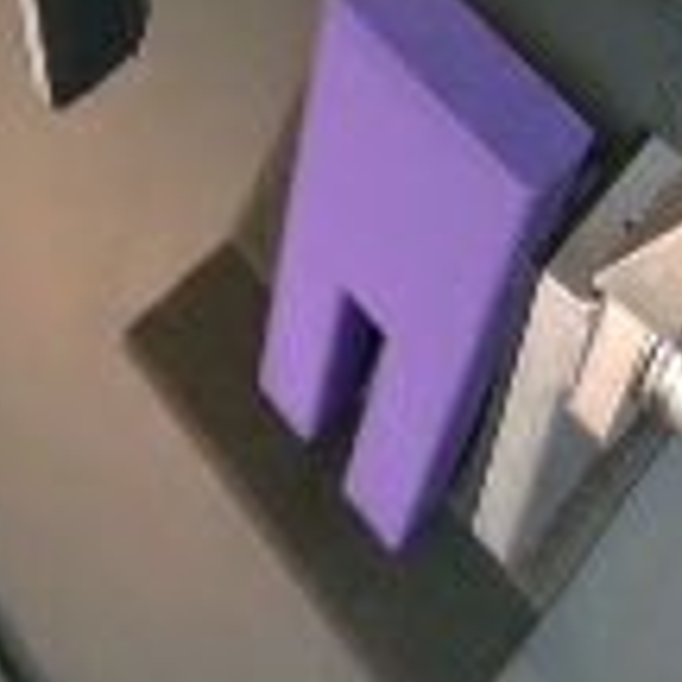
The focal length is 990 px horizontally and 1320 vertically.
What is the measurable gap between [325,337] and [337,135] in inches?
1.76

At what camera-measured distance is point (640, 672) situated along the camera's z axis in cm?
25.2

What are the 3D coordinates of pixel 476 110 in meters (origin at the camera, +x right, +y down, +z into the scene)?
(0.024, -0.031, 0.185)

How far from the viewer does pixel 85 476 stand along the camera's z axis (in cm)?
32.8

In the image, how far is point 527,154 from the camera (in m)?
0.182

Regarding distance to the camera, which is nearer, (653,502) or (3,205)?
(653,502)

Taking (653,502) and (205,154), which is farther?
(205,154)

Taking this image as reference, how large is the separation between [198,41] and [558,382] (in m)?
0.217

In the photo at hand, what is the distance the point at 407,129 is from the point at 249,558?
140mm

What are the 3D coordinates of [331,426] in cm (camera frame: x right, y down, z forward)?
(-0.3, 1.8, 27.0)

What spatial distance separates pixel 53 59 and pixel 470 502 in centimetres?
14.9

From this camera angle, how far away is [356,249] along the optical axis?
0.712 ft

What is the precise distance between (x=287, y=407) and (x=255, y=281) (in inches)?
1.45

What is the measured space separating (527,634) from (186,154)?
5.81 inches

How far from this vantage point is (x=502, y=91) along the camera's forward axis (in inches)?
7.41

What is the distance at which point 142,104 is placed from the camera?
1.025 feet

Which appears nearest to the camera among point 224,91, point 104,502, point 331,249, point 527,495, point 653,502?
point 527,495

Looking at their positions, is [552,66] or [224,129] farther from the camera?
[224,129]

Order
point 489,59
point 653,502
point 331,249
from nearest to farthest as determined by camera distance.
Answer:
point 489,59, point 331,249, point 653,502

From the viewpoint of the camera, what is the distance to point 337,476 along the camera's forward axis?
26.3cm

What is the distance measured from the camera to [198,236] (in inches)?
12.00

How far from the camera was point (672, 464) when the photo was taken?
0.248 metres

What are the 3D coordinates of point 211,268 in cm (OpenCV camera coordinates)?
(-3.8, -1.6, 28.7)
